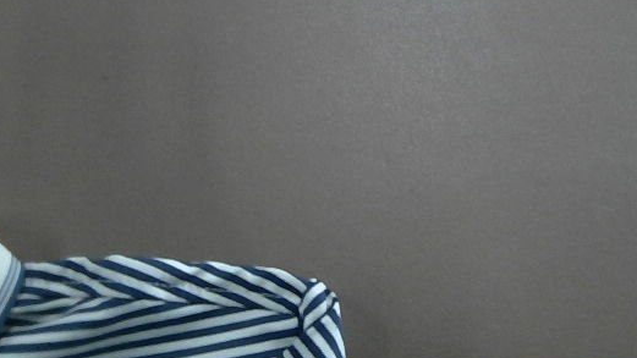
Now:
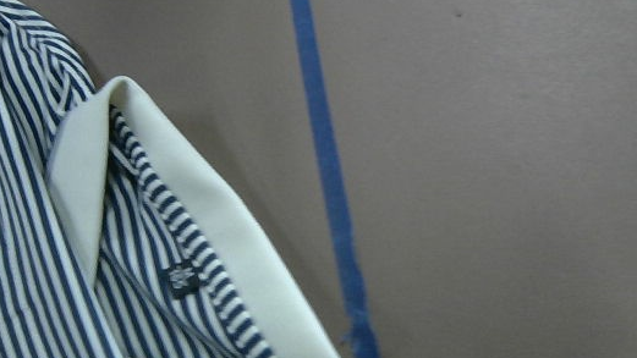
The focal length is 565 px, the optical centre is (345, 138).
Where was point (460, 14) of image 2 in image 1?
out of view
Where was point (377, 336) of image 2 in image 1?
out of view
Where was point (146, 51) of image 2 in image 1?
out of view
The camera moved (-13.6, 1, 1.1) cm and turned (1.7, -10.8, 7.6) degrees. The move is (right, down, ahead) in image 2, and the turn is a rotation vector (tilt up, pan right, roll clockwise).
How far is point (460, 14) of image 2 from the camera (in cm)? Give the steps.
Match in image 1: out of view, so can't triangulate
Depth by eye ≈ 26.9 cm
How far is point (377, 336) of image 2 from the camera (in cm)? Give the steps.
Match in image 1: out of view, so can't triangulate
Depth by eye ≈ 22.5 cm
